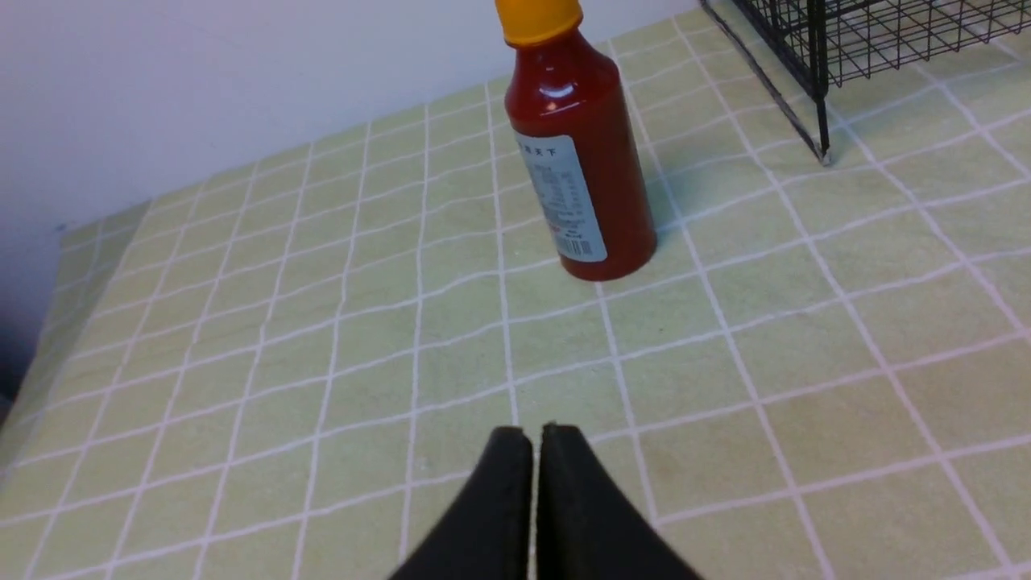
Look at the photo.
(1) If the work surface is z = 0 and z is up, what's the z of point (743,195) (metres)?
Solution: About 0.000 meters
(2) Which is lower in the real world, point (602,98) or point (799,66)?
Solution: Point (799,66)
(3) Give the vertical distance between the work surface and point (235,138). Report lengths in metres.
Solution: About 0.022 meters
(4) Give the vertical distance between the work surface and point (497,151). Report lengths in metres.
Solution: About 0.000 meters
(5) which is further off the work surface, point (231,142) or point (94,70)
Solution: Point (94,70)
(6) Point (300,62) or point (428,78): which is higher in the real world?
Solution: Point (300,62)
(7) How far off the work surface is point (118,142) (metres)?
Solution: About 0.050 meters
